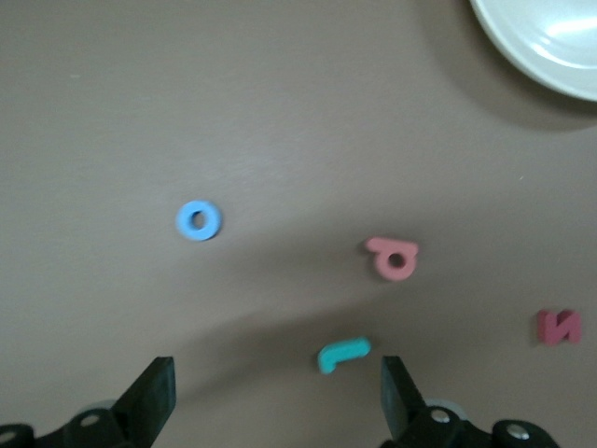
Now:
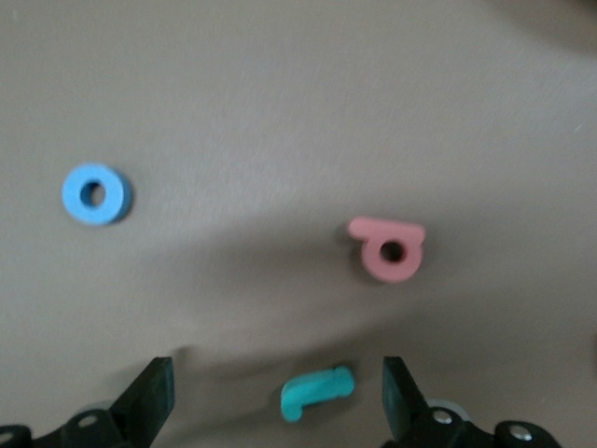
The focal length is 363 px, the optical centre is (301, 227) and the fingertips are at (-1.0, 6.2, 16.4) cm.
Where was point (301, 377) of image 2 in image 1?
[333, 344]
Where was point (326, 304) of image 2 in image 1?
[350, 295]
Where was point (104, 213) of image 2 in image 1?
[204, 232]
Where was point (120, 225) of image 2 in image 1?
[214, 240]
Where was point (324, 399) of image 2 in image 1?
[349, 357]
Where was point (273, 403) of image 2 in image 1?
[314, 361]
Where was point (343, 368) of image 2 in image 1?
[362, 337]
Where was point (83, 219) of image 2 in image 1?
[189, 237]
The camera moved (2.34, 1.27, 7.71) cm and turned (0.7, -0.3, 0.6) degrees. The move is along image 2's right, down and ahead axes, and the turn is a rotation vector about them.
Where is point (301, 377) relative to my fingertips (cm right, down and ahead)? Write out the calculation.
Match in image 1: (333, 344)
Lens distortion: small
Corrected for the turn = (333, 344) rotated by (-0.7, 0.3, -0.6) degrees = (336, 349)
Disparity in x = 336 − 301 = 35 px
Pixels from centre = 336 − 301 = 35 px
Depth = (focal length × move right − pixels from centre × move ahead) / disparity = (363 × 2.34 − 35 × 7.71) / 35 = (849.42 − 269.85) / 35 = 579.57 / 35 = 16.6 cm
Right of the camera = (x − centre x) × depth / focal length = (301 − 301) × 16.6 / 363 = 0.0 cm
Down from the camera = (y − centre y) × depth / focal length = (377 − 227) × 16.6 / 363 = 6.9 cm
From the fingertips = (right, down, depth) − fingertips = (0.0, 6.9, 16.6) − (-1.0, 6.2, 16.4) = (1.0, 0.7, 0.2) cm
If I closed now, would that point be between the fingertips? yes
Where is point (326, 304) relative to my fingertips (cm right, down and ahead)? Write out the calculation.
Match in image 1: (350, 295)
Lens distortion: small
Corrected for the turn = (350, 295) rotated by (-0.7, 0.3, -0.6) degrees = (353, 299)
Disparity in x = 353 − 326 = 27 px
Pixels from centre = 353 − 301 = 52 px
Depth = (focal length × move right − pixels from centre × move ahead) / disparity = (363 × 2.34 − 52 × 7.71) / 27 = (849.42 − 400.92) / 27 = 448.5 / 27 = 16.6 cm
Right of the camera = (x − centre x) × depth / focal length = (326 − 301) × 16.6 / 363 = 1.1 cm
Down from the camera = (y − centre y) × depth / focal length = (304 − 227) × 16.6 / 363 = 3.5 cm
From the fingertips = (right, down, depth) − fingertips = (1.1, 3.5, 16.6) − (-1.0, 6.2, 16.4) = (2.1, -2.7, 0.2) cm
If I closed now, would that point be between the fingertips? no
